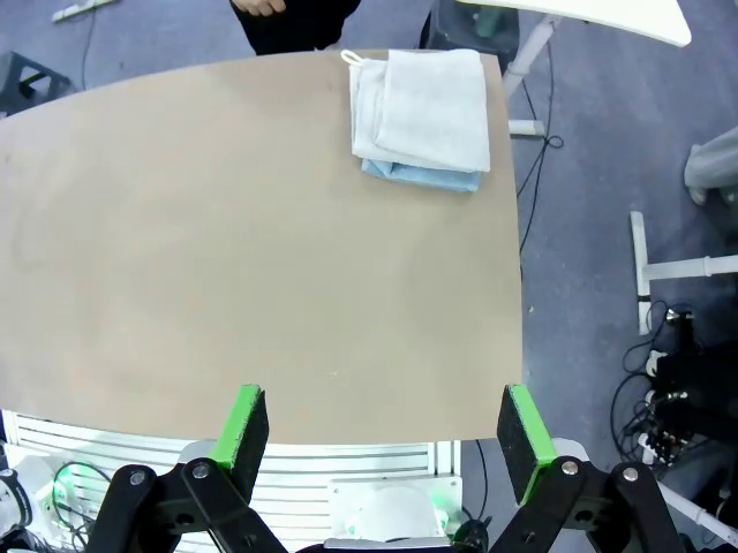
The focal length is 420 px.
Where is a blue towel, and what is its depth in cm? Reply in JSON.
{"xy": [422, 176], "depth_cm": 56.3}
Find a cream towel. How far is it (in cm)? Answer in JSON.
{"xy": [422, 106], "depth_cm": 55.0}
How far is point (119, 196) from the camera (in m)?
0.579
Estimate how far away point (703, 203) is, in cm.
145.3
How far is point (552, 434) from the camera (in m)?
1.443
